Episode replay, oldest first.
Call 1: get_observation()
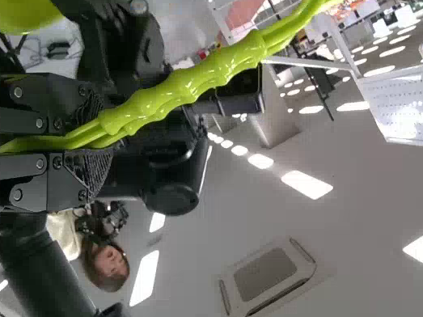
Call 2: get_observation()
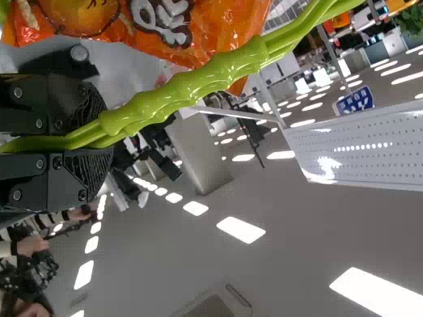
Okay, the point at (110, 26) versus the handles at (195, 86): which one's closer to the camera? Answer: The handles at (195, 86).
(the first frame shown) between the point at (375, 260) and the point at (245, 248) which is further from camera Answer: The point at (245, 248), by depth.
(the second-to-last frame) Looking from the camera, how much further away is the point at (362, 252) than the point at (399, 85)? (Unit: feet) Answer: Approximately 5.8 feet.
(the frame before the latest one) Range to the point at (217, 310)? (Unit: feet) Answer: The point at (217, 310) sits about 9.1 feet away.
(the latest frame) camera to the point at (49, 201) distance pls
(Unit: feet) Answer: I'd say 0.5 feet.
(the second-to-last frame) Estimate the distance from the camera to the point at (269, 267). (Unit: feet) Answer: Roughly 9.5 feet from the viewpoint.
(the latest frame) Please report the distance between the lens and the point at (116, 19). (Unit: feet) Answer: Its depth is about 0.9 feet.
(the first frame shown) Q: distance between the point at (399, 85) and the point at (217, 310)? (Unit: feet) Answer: It comes to 8.4 feet.
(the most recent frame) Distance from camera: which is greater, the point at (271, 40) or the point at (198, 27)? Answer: The point at (198, 27) is more distant.
